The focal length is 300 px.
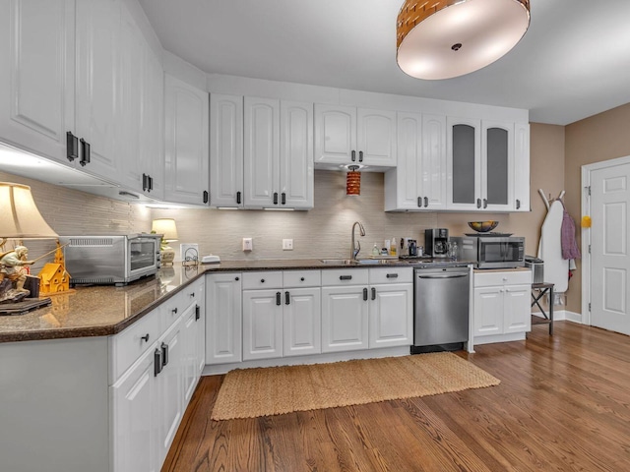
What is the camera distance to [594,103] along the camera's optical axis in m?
3.55

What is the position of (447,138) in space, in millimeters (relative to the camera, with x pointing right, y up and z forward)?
(1514, 1120, 3439)

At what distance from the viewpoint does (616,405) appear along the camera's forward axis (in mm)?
2123

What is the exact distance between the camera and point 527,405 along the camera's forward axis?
2.12 m

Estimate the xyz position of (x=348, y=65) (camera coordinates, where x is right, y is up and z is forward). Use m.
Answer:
(0.31, 1.54, 2.72)

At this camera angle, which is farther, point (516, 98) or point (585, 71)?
point (516, 98)

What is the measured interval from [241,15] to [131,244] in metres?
1.72

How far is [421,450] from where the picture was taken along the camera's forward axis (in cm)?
170

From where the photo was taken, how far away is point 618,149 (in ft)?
12.1

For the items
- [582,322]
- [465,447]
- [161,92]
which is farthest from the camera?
[582,322]

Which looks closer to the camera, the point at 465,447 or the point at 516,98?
the point at 465,447

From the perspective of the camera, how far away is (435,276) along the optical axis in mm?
2996

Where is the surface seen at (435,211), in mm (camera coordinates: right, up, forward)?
(1499, 300, 3738)

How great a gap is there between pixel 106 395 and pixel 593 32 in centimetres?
369

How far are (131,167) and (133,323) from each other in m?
1.17

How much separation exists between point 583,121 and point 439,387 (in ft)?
13.7

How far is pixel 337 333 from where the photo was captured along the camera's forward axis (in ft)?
9.17

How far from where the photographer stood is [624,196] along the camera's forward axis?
3.64 meters

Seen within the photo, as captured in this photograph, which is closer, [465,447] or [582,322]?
[465,447]

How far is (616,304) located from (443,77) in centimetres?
392

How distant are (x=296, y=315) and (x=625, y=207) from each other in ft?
13.6

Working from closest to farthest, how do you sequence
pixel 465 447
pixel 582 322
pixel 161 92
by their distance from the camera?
pixel 465 447 → pixel 161 92 → pixel 582 322

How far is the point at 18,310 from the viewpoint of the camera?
1072mm
